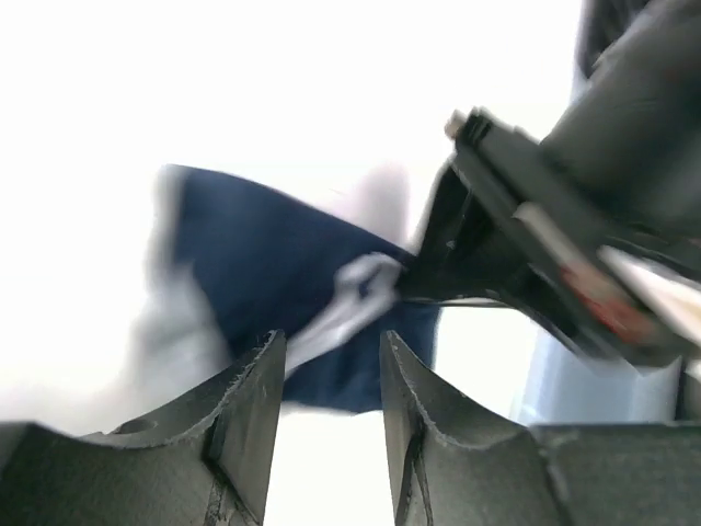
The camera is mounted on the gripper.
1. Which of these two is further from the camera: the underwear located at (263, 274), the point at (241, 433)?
Ranking the underwear located at (263, 274) and the point at (241, 433) by depth, the farther comes out as the underwear located at (263, 274).
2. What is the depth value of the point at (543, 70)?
Along the camera's viewing axis, the point at (543, 70) is 14.3 inches out.
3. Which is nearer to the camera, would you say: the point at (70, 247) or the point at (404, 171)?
Of the point at (404, 171) and the point at (70, 247), the one nearer the lens is the point at (70, 247).
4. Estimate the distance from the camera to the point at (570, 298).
In this image, the depth of the point at (570, 298) is roughly 4.9 inches.
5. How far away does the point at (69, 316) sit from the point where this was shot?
From the viewpoint of this photo, the point at (69, 316) is 5.3 inches away.
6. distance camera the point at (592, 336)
Relative to the camera, the point at (592, 336) sits at a depth of 4.8 inches.
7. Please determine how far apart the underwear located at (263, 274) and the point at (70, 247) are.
The 3D distance between the underwear located at (263, 274) and the point at (70, 247) comes to 2.7 inches.
